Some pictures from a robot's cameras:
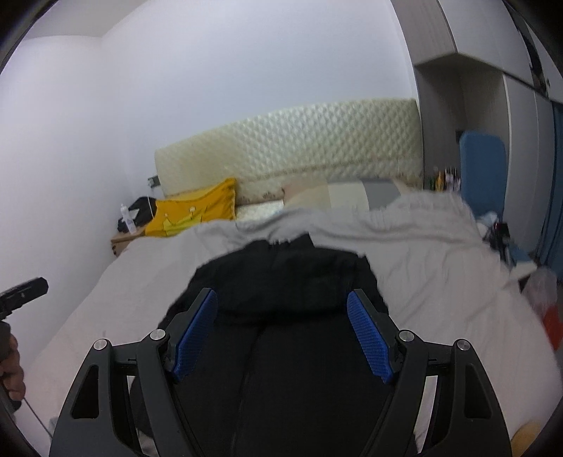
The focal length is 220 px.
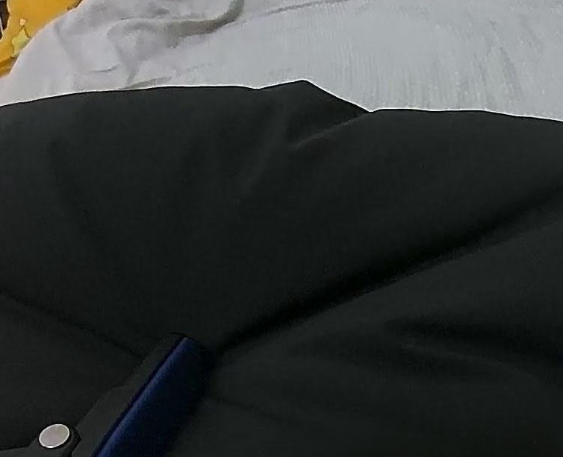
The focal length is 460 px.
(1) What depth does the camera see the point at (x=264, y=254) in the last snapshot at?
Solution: About 0.121 m
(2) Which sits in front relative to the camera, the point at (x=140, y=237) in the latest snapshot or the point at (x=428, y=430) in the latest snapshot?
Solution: The point at (x=428, y=430) in the latest snapshot
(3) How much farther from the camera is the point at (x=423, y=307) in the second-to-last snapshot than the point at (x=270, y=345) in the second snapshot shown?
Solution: 0.294 m
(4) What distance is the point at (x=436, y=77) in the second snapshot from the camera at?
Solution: About 0.325 m
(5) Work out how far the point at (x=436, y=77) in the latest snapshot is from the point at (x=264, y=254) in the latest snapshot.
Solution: About 0.268 m
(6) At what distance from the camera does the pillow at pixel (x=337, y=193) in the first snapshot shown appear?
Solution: About 0.923 m
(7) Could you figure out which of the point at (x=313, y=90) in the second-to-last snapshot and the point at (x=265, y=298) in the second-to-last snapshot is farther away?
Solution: The point at (x=313, y=90) in the second-to-last snapshot
